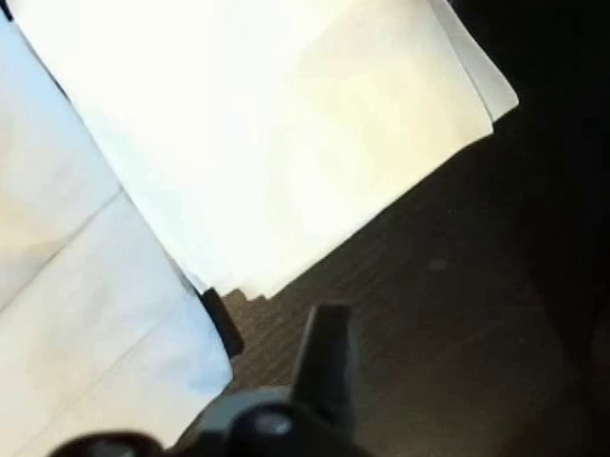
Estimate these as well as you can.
distance camera to the spot at column 69, row 83 ... 41.4 cm
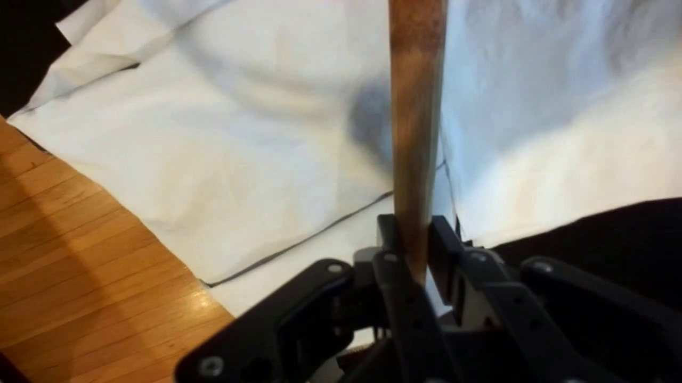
distance camera to the spot at column 99, row 299 ... 119.8 cm
